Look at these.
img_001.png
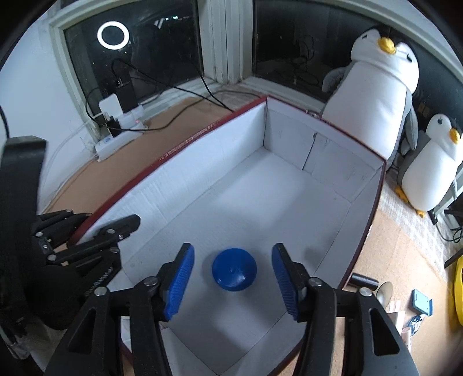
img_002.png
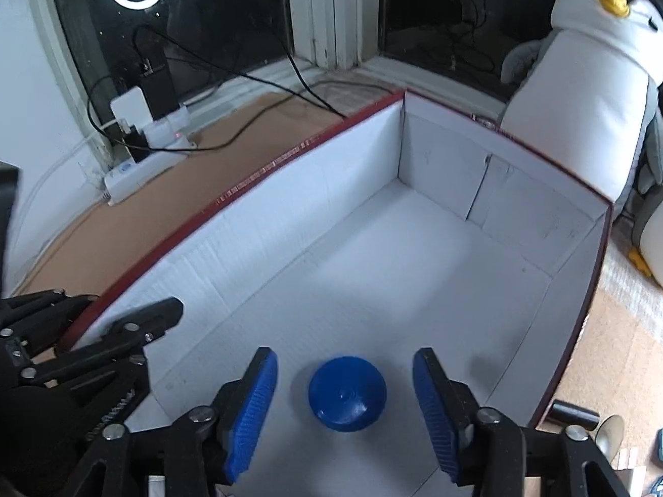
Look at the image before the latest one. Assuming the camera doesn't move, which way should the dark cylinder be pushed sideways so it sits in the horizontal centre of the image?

left

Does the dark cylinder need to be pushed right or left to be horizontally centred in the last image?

left

